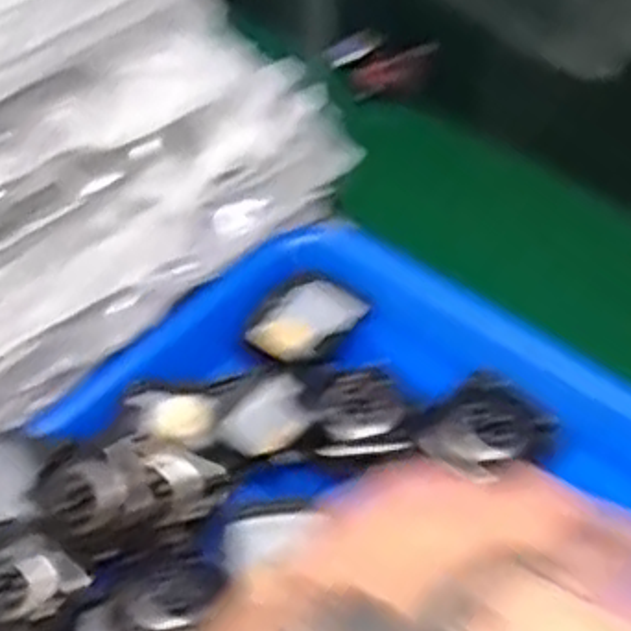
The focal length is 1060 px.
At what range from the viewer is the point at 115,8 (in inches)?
14.01

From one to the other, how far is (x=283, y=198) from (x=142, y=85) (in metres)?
0.077

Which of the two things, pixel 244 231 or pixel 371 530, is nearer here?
pixel 371 530

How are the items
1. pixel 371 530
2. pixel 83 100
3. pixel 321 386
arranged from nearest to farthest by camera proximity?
pixel 371 530 → pixel 83 100 → pixel 321 386

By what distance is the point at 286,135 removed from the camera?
0.422 meters

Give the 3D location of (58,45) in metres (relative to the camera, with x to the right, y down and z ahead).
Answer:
(-0.085, -0.089, 0.349)

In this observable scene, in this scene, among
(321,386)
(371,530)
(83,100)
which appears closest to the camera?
(371,530)

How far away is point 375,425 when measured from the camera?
386 millimetres

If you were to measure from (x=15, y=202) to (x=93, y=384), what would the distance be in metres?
0.078

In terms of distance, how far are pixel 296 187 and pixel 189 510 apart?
0.139 meters

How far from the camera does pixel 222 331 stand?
429 mm

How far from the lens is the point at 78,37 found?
353 mm

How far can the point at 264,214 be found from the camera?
0.426 meters

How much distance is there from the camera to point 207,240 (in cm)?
40.6

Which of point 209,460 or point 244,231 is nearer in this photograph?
point 209,460

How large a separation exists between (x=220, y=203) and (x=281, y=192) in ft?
0.098

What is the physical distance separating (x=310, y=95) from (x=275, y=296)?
3.23 inches

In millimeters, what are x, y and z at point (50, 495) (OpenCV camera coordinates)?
(-91, 62, 365)

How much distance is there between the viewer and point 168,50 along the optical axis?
385 millimetres

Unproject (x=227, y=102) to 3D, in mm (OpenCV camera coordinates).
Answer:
(-33, -81, 405)

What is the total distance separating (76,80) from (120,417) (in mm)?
124

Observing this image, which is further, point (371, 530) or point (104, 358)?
point (104, 358)

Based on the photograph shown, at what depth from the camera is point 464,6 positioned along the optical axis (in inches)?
31.64
